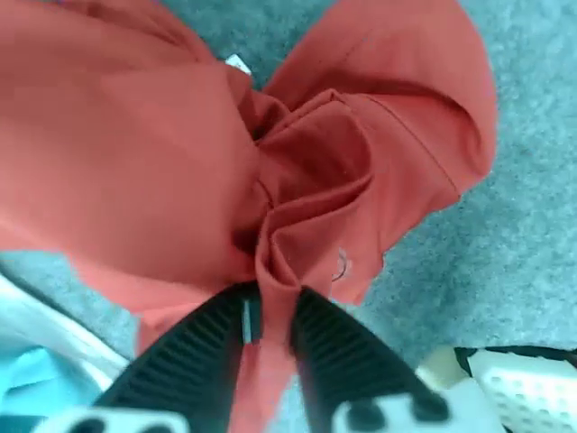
1. Is pixel (267,108) nearer to the camera than pixel (488,302), or the other way round?
1: pixel (267,108)
2: pixel (488,302)
1: pixel (267,108)
2. Is pixel (487,252) further back in the scene than pixel (425,150)?
1: Yes
2: No
1: Yes
3. How far is pixel (267,108) from pixel (487,252)?
1: 2.9 in
2: 4.9 in
2: 4.9 in
4. How far is pixel (489,315) from where the picture was taken?
1: 8.1 in
2: 1.8 in
3: 3.8 in
1: 8.1 in
5. Estimate how far from the lens pixel (499,142) is.
1: 7.0 in
2: 11.5 in
1: 7.0 in
6. Q: distance between pixel (497,295) and pixel (488,302)?
0.2 in
